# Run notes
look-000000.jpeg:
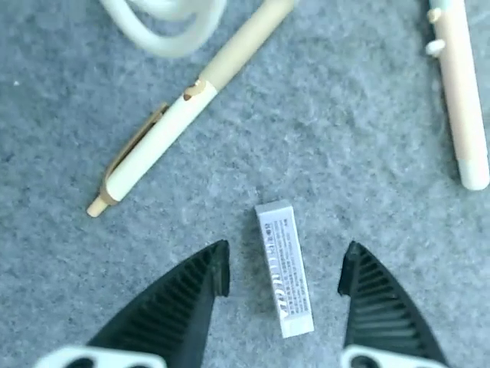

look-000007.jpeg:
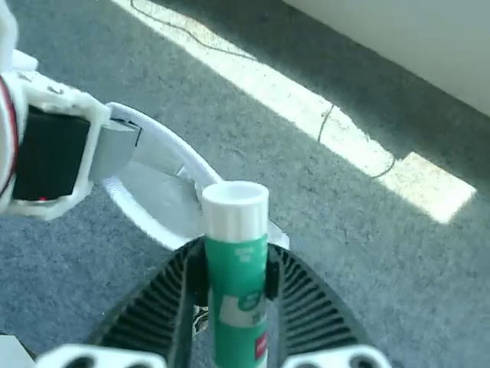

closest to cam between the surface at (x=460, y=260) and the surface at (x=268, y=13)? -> the surface at (x=460, y=260)
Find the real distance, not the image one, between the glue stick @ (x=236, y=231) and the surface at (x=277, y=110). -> 13.2 inches
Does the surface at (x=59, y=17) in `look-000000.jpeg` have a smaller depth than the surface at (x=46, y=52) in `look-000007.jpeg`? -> yep
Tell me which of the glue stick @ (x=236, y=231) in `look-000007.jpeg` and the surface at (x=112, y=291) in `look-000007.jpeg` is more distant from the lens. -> the surface at (x=112, y=291) in `look-000007.jpeg`
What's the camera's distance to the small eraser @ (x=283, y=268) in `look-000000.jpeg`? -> 5.9 inches
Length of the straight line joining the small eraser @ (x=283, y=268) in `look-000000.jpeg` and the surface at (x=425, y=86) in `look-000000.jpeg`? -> 4.1 inches
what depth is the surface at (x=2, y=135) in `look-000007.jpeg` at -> 3.8 inches
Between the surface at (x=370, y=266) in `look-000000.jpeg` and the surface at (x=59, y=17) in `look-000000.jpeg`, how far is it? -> 6.1 inches
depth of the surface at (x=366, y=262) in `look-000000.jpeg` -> 4.3 inches
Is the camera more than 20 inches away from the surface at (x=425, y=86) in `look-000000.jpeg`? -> nope
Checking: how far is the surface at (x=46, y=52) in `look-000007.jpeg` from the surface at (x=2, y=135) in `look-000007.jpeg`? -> 16.3 inches
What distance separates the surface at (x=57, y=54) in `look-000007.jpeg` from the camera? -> 17.1 inches
